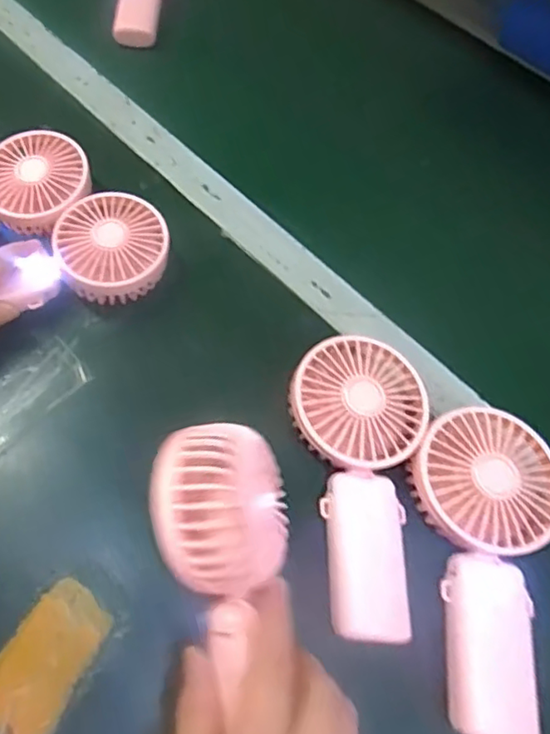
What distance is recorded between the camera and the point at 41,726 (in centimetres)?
35.2

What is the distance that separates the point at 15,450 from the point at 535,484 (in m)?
0.340

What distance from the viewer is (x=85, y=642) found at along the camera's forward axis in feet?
1.222

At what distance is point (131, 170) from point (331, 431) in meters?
0.276

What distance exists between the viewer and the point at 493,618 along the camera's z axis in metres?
0.409

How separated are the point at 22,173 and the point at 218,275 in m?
0.180

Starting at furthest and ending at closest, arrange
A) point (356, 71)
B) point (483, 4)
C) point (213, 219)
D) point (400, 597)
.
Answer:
point (483, 4), point (356, 71), point (213, 219), point (400, 597)

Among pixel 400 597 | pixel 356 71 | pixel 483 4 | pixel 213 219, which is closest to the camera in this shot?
pixel 400 597

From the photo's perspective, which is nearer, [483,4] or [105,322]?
[105,322]

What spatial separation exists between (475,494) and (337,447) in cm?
8.6

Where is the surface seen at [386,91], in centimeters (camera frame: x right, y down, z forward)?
(11.2, -29.0, 60.8)

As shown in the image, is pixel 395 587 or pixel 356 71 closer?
pixel 395 587

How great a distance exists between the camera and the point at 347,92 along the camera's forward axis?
599 mm

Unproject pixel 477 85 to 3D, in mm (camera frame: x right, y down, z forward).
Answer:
(202, -296, 624)

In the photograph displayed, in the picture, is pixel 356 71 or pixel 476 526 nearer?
pixel 476 526

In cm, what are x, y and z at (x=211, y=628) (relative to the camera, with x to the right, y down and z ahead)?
(-3.7, 13.0, 32.5)

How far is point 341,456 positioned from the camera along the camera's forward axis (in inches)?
16.24

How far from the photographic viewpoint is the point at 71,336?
0.435 m

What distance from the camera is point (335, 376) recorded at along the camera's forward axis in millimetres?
425

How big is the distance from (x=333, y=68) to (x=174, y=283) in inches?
11.71

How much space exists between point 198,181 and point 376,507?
0.990 ft

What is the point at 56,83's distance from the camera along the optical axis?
0.502 metres

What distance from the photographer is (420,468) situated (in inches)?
16.55
